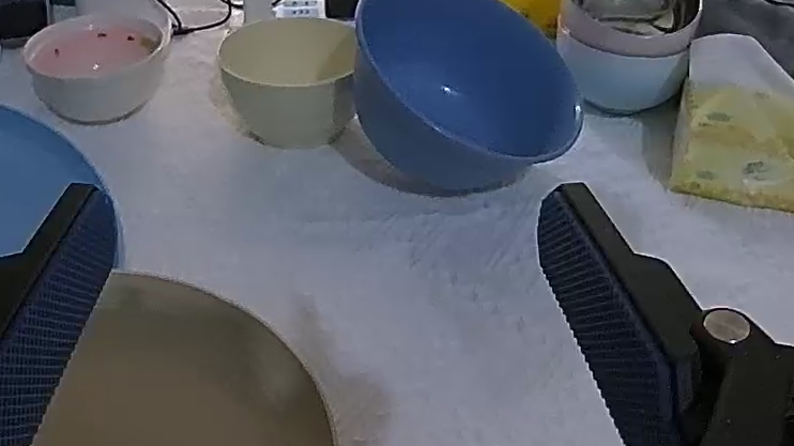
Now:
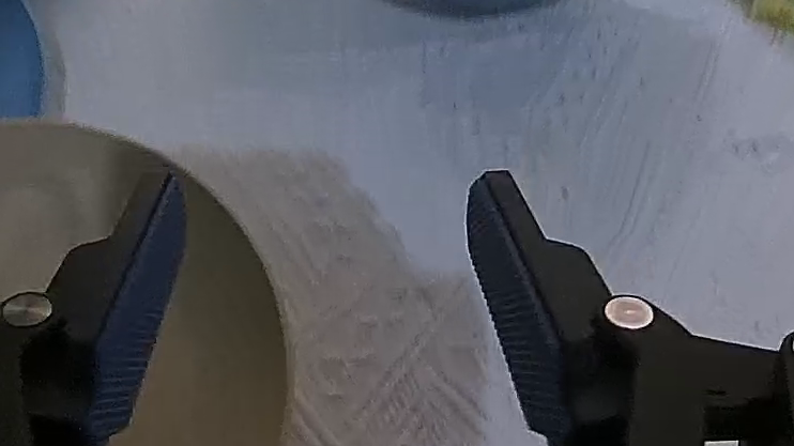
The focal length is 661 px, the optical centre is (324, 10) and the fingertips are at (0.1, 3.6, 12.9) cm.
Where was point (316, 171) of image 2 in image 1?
[331, 311]
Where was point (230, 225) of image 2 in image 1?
[279, 346]
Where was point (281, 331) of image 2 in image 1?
[324, 418]
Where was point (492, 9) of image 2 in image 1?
[464, 190]
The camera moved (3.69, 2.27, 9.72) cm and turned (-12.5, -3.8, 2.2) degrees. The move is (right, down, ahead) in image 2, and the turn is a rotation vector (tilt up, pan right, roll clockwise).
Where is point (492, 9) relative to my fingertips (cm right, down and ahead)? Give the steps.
In image 1: (464, 190)
Lens distortion: too large to triangulate
Depth by eye ~ 32.9 cm
Right of the camera = (x - centre x) * depth / focal length = (492 - 324) * 32.9 / 661 = 8.4 cm
Down from the camera = (y - centre y) * depth / focal length = (9 - 10) * 32.9 / 661 = 0.0 cm
Offset = (right, down, depth) - fingertips = (8.4, 0.0, 32.9) - (0.1, 3.6, 12.9) = (8.3, -3.6, 20.0) cm
Between the fingers? no
